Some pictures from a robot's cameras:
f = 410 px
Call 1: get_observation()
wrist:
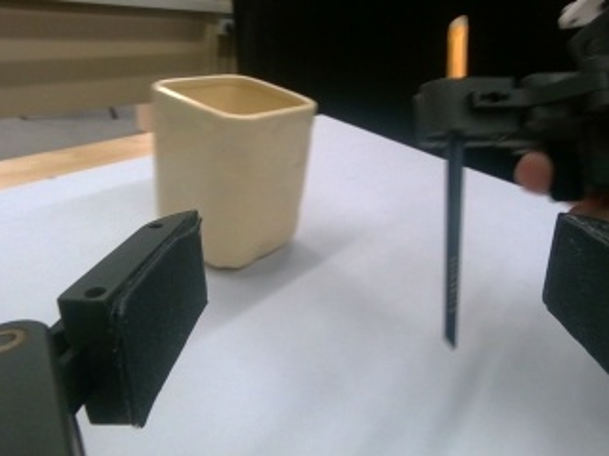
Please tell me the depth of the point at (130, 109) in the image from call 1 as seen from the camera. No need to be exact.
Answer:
100 in.
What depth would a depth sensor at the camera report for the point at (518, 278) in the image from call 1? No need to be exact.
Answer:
13 in.
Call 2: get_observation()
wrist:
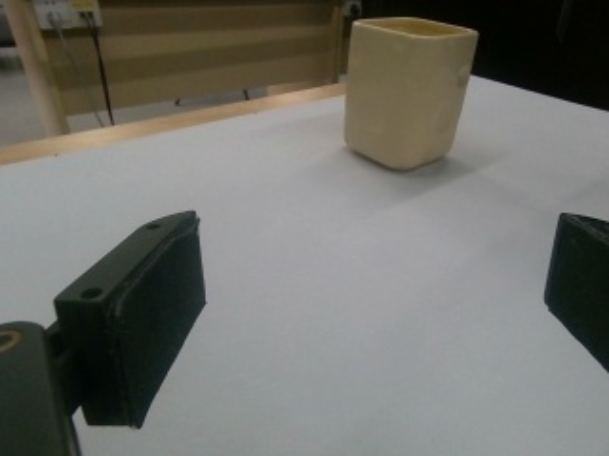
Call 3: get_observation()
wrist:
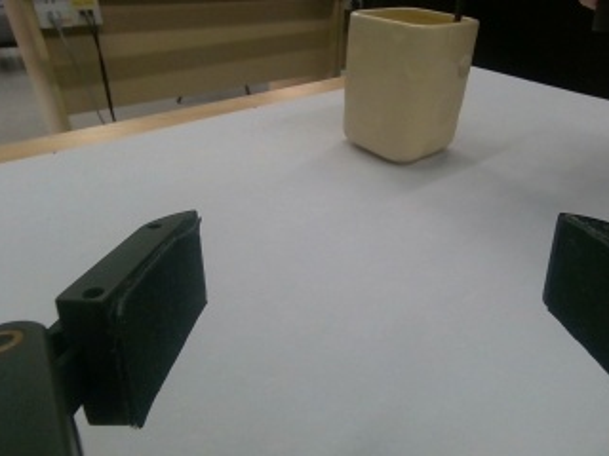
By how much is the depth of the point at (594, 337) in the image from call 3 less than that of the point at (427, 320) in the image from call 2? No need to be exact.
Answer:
5 in.
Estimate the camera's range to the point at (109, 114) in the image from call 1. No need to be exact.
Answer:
96 in.
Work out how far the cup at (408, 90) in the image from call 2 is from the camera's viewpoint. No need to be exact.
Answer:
12 in.
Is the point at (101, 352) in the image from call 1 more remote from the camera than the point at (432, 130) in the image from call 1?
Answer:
No.
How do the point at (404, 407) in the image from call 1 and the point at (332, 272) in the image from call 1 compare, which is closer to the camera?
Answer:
The point at (404, 407) in the image from call 1.
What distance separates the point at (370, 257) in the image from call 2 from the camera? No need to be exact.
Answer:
10 in.
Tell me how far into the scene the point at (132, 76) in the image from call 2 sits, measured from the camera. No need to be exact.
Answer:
58 in.
